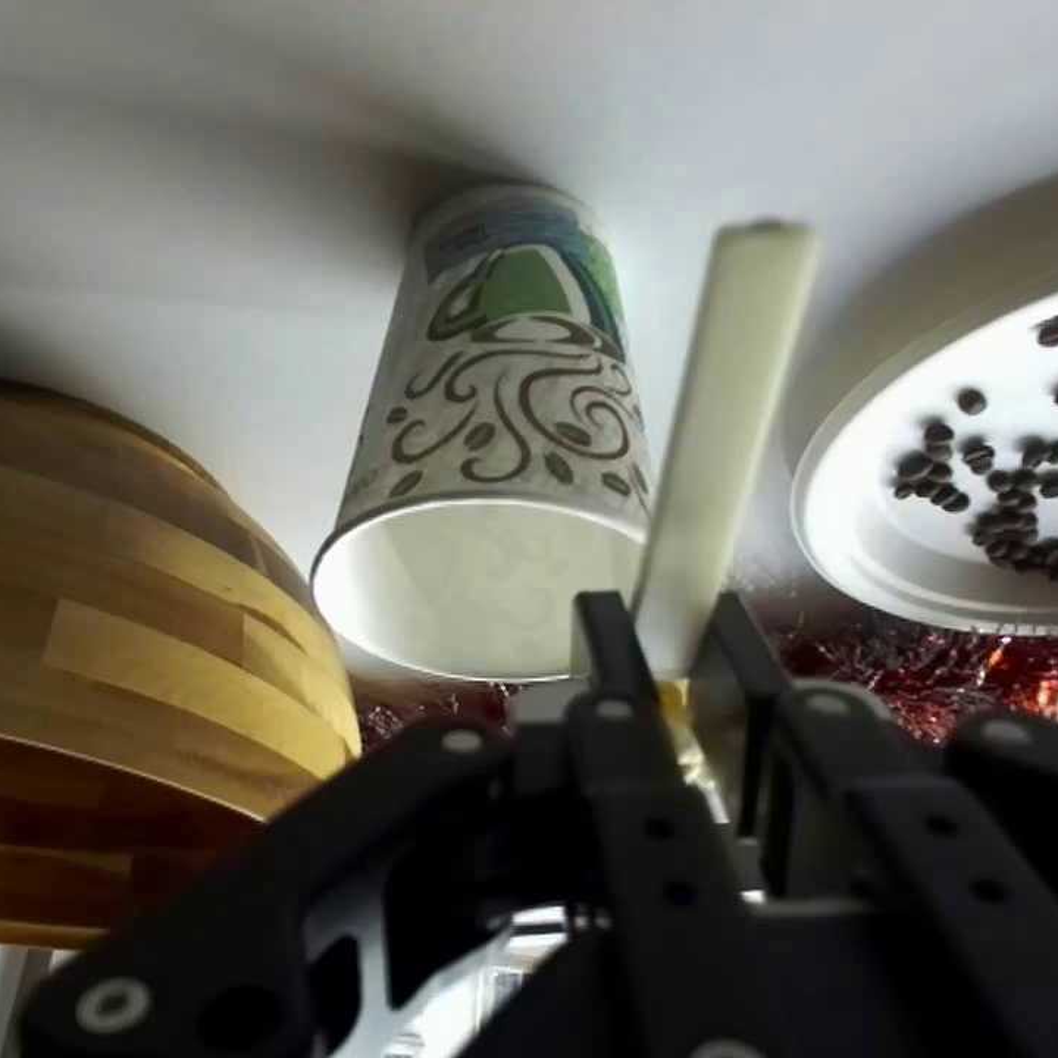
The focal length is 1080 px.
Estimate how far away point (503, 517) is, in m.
0.307
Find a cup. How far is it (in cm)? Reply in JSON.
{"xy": [498, 482], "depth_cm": 22.3}
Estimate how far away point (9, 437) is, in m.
0.324
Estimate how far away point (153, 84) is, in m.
0.272
